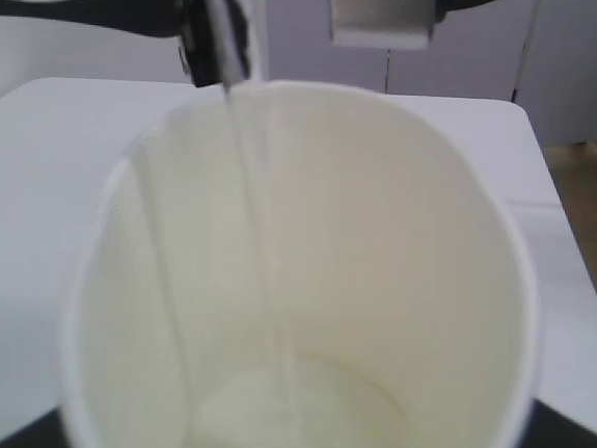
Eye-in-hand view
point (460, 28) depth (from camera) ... 149.7 cm
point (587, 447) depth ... 6.8 cm
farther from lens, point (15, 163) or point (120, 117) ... Point (120, 117)
